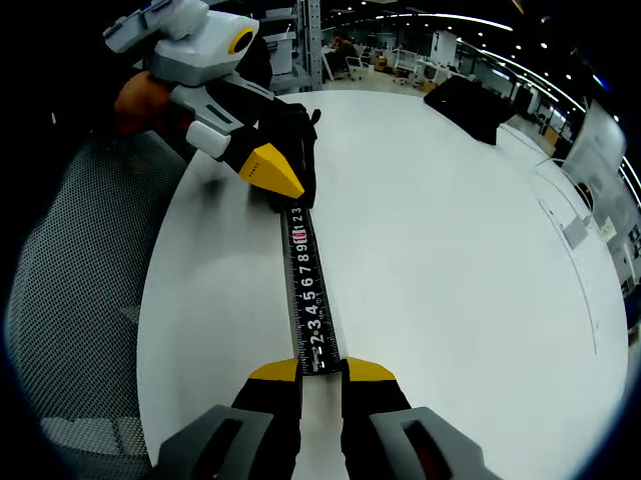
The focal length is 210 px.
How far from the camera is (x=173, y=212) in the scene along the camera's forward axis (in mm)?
212

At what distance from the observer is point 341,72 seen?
3015mm

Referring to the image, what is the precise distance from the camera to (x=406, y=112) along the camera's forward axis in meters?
0.35

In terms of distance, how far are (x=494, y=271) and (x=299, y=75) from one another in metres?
1.39

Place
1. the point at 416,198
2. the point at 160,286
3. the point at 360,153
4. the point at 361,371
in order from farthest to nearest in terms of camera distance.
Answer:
the point at 360,153, the point at 416,198, the point at 160,286, the point at 361,371

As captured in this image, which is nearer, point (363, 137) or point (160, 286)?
point (160, 286)

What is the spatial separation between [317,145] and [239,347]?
0.857ft

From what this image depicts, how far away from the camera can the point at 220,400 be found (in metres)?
0.11

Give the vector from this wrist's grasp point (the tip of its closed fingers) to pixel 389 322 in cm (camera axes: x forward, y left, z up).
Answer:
(1.3, -4.3, 1.3)

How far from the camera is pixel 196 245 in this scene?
0.18 m

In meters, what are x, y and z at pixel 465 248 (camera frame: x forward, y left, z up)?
(0.165, -0.132, 0.005)

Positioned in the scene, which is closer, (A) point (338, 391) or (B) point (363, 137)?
(A) point (338, 391)

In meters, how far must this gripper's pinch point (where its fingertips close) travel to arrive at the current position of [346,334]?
0.02

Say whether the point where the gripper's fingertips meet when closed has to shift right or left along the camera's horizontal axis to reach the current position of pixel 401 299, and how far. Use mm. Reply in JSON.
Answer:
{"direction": "right", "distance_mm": 54}

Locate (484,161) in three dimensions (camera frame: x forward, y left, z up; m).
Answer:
(0.257, -0.274, 0.157)

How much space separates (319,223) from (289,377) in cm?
13.6

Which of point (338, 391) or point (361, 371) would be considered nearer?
point (361, 371)

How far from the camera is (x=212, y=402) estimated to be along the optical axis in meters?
0.11

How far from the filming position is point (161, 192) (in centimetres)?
23.2

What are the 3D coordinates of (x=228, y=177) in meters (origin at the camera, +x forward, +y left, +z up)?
(0.239, 0.119, 0.097)

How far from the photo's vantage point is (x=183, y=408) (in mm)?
103

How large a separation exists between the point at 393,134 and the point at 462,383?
0.34 meters

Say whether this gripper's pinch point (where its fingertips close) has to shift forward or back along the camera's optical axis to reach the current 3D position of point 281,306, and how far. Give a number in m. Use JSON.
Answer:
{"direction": "forward", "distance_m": 0.024}

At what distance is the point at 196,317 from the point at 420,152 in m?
0.33

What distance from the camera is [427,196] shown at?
0.20 metres

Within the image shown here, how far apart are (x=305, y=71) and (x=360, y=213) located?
1.37 m

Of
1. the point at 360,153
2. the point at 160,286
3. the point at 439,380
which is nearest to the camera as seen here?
the point at 439,380
